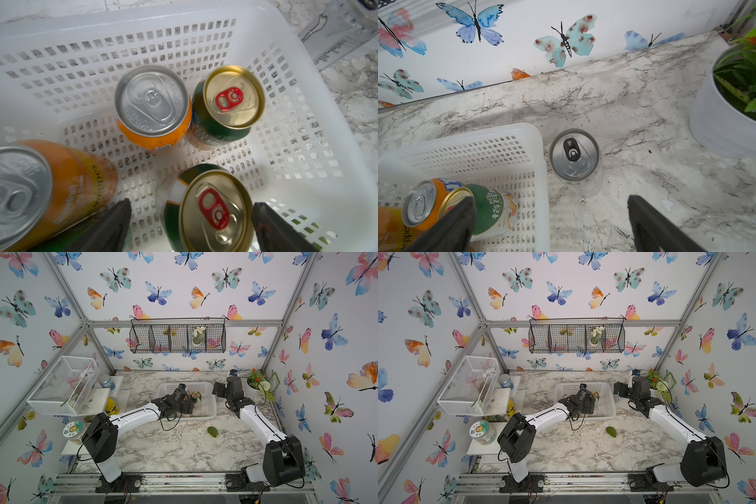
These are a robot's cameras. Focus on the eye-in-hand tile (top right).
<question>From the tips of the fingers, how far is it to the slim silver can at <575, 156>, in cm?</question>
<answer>7.9 cm</answer>
